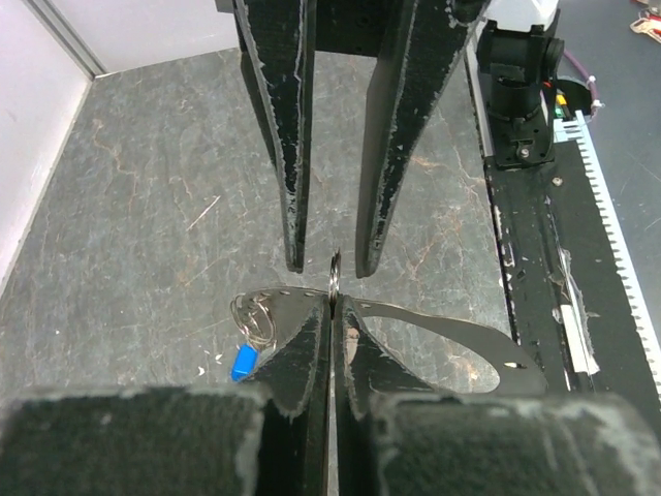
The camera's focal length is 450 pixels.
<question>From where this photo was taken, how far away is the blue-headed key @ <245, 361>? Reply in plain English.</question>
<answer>Its depth is about 0.509 m.</answer>
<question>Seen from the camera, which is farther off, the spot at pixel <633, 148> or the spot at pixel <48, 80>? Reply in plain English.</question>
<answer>My answer is the spot at pixel <48, 80>.</answer>
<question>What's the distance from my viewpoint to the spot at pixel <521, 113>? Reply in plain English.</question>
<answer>Somewhere near 0.559 m.</answer>
